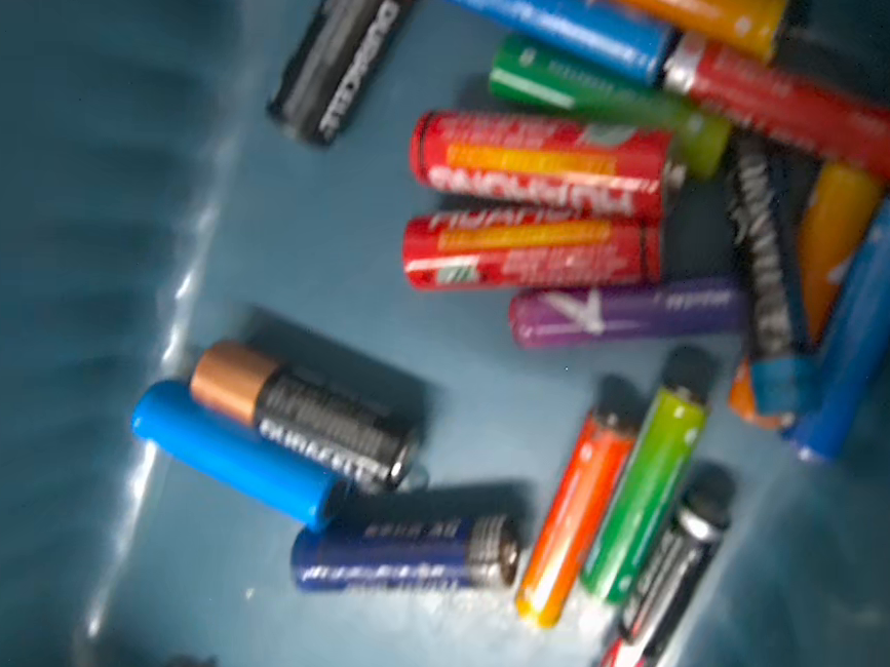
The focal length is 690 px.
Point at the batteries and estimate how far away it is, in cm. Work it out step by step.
Location: (543, 195)
Opposite edges: (411, 144), (685, 180)
Span in pixels = √((685 - 411)² + (180 - 144)²) = 276 px
True span ≈ 5.0 cm
Distance from the camera = focal length × true span / span in pixels = 690 × 5.0 / 276 = 12.5 cm
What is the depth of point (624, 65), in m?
0.120
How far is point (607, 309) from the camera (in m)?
0.127
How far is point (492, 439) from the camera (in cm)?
14.4
